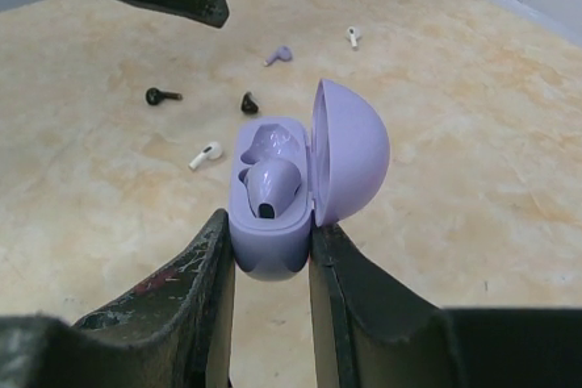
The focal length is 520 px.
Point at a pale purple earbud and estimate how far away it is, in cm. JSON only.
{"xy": [284, 54], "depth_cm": 54.6}
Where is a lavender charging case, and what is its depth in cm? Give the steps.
Position in the image: (289, 180)
Opposite edges: (231, 239), (366, 103)
Span in the image = √((366 - 231)² + (239 - 103)²) = 192 px
Real span ≈ 4.6 cm
Depth = focal length × real span / span in the image = 520 × 4.6 / 192 = 12.5 cm
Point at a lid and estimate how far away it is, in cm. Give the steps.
Position in the image: (351, 150)
Opposite edges: (312, 152), (390, 154)
Span in the image = √((390 - 312)² + (154 - 152)²) = 78 px
Real span ≈ 1.9 cm
Depth = focal length × real span / span in the image = 520 × 1.9 / 78 = 12.7 cm
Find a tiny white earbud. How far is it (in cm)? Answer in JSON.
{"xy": [210, 153], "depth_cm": 42.8}
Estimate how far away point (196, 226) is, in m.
0.381
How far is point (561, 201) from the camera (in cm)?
40.6
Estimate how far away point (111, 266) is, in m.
0.355
